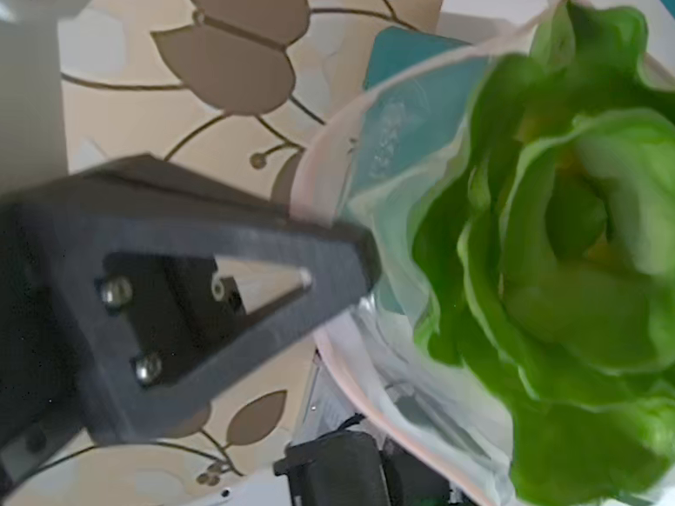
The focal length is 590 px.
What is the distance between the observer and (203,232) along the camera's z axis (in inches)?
6.74

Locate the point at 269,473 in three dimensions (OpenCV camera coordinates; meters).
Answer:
(-0.047, 0.159, 0.472)

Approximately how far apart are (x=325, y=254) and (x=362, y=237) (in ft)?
0.037

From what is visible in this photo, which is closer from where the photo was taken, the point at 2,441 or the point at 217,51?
the point at 2,441

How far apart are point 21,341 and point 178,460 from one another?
0.664 m

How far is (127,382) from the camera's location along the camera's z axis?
0.185 metres

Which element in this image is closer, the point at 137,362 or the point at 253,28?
the point at 137,362

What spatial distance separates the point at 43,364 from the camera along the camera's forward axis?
0.189 metres

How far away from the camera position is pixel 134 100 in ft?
2.125

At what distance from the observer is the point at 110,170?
19.7cm

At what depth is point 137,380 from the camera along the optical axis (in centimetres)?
18.3

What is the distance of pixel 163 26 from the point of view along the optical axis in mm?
633

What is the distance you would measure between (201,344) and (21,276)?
48 mm

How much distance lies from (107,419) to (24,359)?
0.026 m

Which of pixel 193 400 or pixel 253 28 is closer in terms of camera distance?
pixel 193 400

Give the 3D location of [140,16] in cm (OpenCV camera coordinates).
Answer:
(-17.6, -20.8, 62.4)

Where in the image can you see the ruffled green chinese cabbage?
(584, 263)

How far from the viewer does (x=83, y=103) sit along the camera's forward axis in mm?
635
